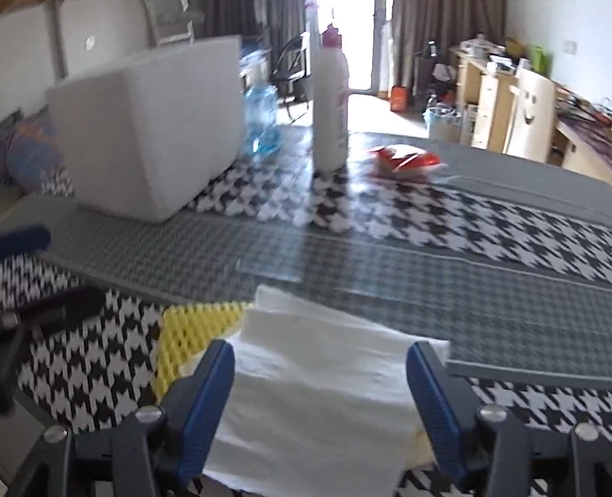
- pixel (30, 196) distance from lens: 0.4 metres
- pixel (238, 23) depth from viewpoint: 3.3 metres
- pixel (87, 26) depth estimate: 2.0 metres
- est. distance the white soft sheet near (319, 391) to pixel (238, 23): 4.2 metres
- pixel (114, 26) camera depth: 2.2 metres
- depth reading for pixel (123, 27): 2.3 metres
